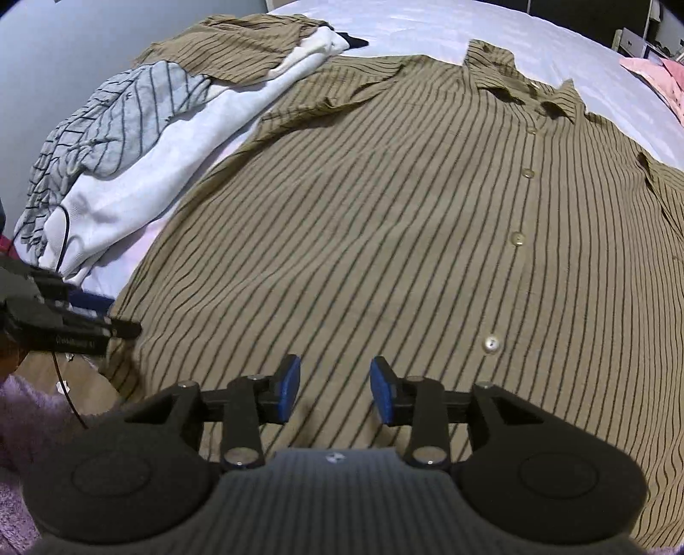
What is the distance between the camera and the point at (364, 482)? The camera is separated from the point at (364, 482) by 5.0 centimeters.
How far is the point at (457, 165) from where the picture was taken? Looking through the camera, the point at (457, 165) is about 28.9 centimeters away.
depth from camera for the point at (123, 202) The point at (123, 202) has a depth from the camera of 28.7 centimeters.
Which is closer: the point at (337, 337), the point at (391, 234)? Between the point at (391, 234) and the point at (337, 337), the nearer to the camera turns out to be the point at (337, 337).
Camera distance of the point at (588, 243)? The point at (588, 243) has a depth from the camera of 23.3 centimeters.
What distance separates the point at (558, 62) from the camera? The z-distance from the camera to the point at (558, 62) is 51.4 centimeters.
